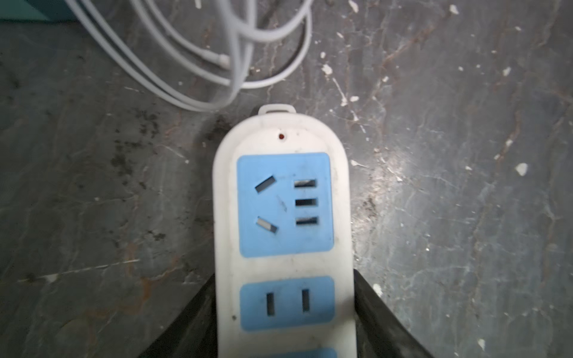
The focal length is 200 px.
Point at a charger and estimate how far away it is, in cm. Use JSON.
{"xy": [285, 281], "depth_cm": 7.0}
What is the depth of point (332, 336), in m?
0.071
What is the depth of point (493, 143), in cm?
11.8
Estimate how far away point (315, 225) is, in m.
0.072
